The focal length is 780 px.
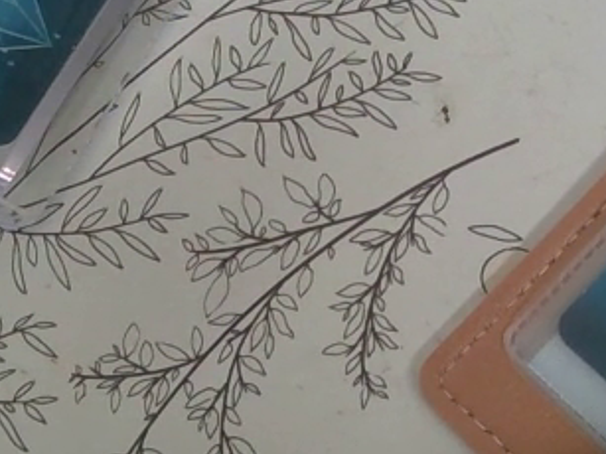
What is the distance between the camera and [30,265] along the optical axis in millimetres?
130

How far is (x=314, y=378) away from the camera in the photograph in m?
0.115

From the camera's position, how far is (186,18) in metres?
0.132

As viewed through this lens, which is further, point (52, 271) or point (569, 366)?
point (52, 271)

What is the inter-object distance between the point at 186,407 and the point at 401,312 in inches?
1.41

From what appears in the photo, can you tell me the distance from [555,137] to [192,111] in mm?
57

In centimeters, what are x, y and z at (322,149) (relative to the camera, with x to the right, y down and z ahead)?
(0.3, -1.2, 12.1)

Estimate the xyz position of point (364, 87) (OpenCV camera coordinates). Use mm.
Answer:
(10, -22, 121)

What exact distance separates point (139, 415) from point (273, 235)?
1.37 inches

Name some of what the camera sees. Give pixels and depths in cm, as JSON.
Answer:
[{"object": "floral-patterned desk", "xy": [328, 2], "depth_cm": 12.6}]

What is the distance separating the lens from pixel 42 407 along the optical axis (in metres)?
0.125

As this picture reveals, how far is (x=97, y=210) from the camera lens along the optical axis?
129 mm

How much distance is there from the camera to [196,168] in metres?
0.126

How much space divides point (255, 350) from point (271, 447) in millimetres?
14

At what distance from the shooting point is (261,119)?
0.125 meters

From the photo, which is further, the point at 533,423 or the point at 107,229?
the point at 107,229

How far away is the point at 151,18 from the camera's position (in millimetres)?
133

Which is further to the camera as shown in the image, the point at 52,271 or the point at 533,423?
the point at 52,271
